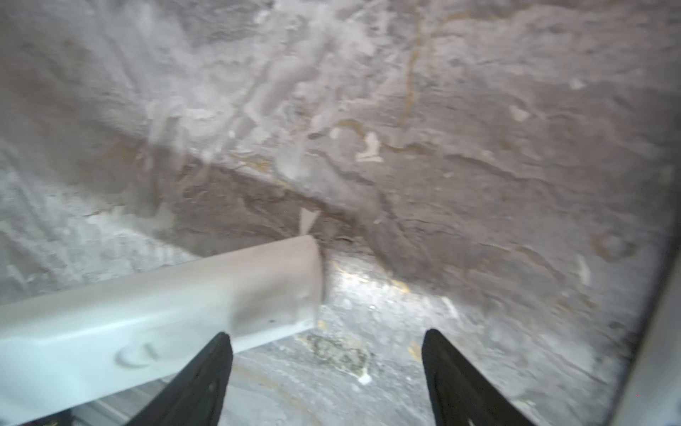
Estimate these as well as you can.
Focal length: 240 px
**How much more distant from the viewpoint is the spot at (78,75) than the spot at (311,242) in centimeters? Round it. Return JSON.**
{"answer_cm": 4}

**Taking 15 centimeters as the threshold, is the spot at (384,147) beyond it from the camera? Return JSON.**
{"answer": false}

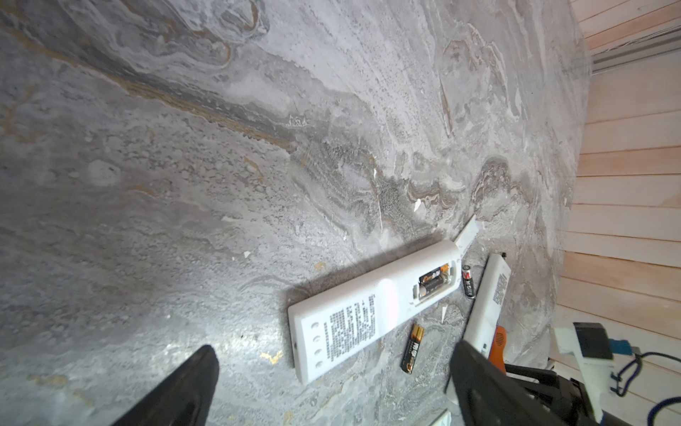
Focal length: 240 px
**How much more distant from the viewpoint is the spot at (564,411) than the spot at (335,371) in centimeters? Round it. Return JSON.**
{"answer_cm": 8}

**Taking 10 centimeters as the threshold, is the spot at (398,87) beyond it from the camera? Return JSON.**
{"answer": true}

